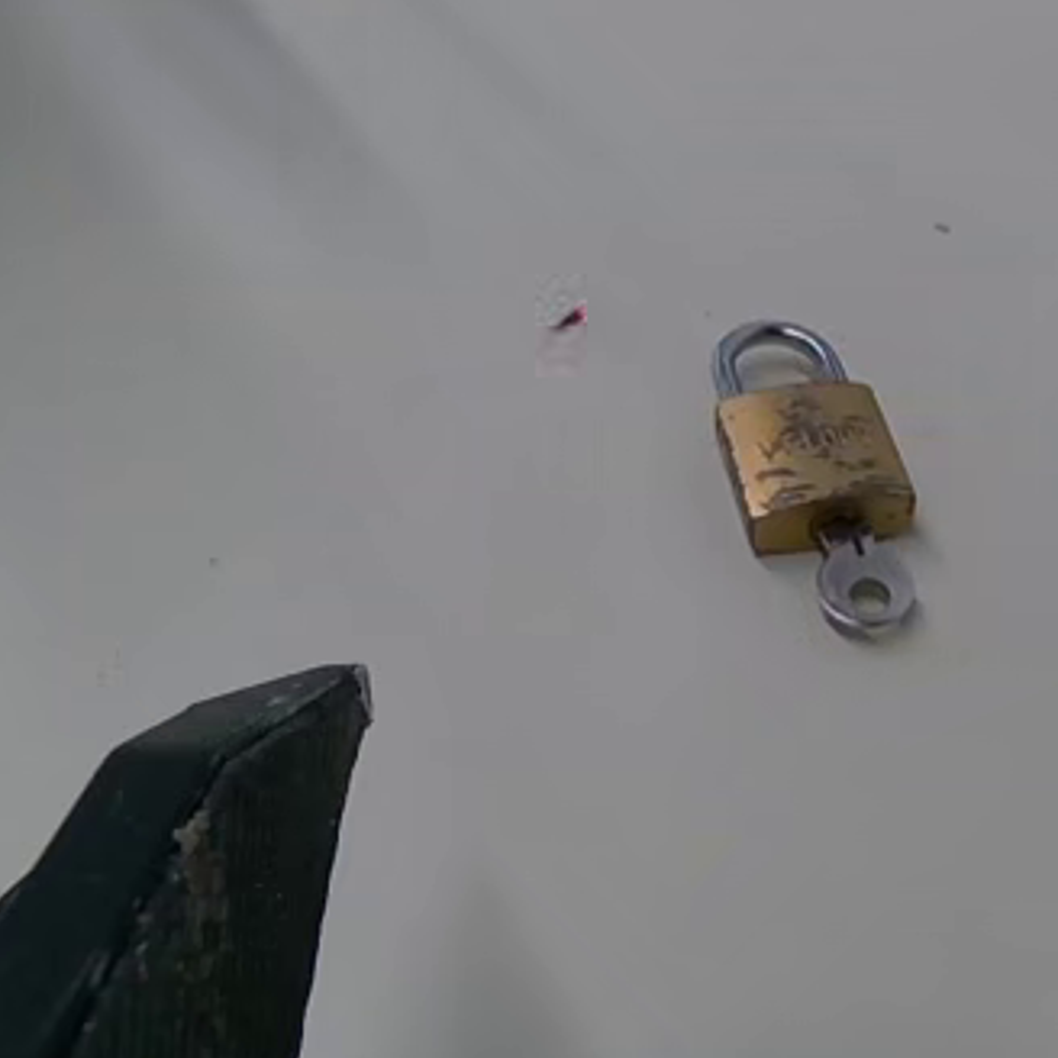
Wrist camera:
how wide is the brass padlock, more than 4 cm?
1. No
2. Yes
Answer: 1. No
